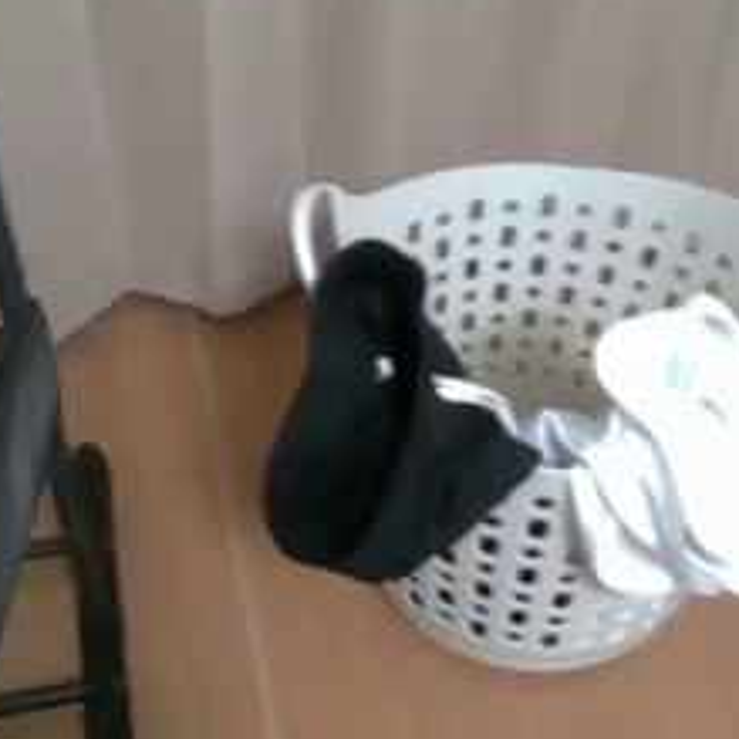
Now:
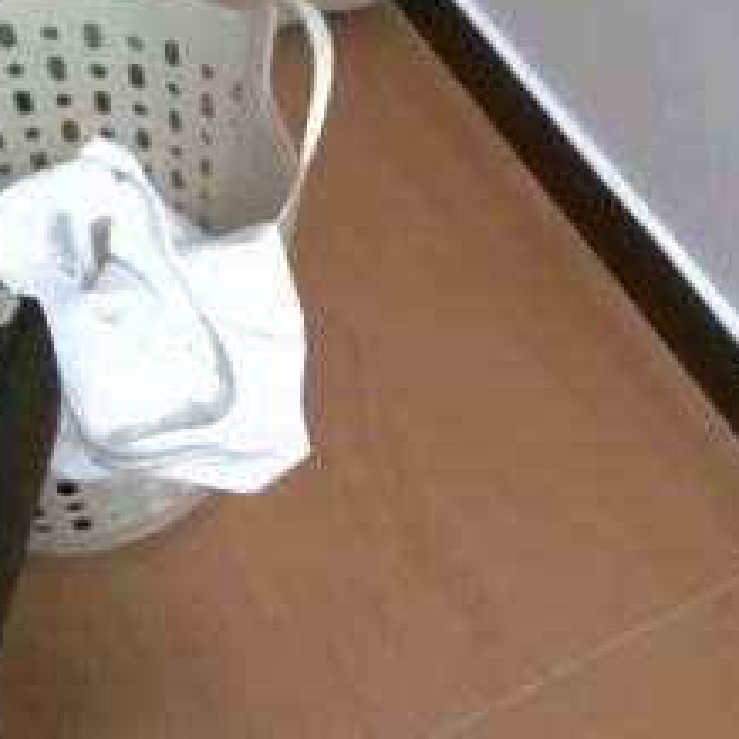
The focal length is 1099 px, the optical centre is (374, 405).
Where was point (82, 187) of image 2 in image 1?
[683, 331]
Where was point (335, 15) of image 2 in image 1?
out of view
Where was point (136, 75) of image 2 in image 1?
[648, 256]
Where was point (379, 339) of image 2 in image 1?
out of view
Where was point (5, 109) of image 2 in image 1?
[521, 267]
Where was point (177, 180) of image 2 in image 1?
hidden
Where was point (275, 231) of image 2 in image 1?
out of view
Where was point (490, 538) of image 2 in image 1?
out of view
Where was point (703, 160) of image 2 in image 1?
out of view
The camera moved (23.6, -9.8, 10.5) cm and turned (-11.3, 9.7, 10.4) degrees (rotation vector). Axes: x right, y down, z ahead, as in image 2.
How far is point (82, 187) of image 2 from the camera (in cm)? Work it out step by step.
Same point in image 1: (683, 331)
Lens distortion: small
With the camera's turn undone = (683, 331) rotated by (11.3, -9.7, -10.4) degrees = (460, 75)
Parallax in x = 460 - 82 = 378 px
Pixels from centre = 460 - 374 = 86 px
Depth = (focal length × move right - pixels from centre × move ahead) / parallax = (1099 × 23.6 - 86 × 10.5) / 378 = (25936.4 - 903) / 378 = 25033.4 / 378 = 66.2 cm
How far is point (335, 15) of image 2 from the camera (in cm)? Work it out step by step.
Same point in image 1: out of view, so can't triangulate
Depth ≈ 134.6 cm
